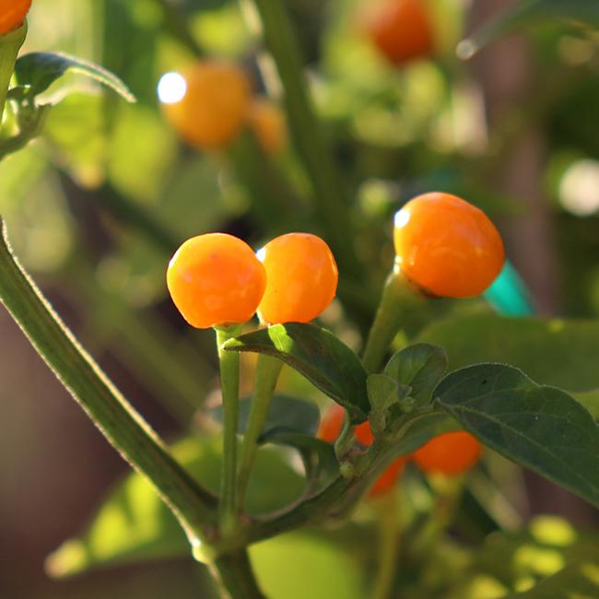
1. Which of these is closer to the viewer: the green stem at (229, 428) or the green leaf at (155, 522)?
green stem
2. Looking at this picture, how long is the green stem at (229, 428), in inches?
0.7
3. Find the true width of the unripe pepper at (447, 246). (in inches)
0.4
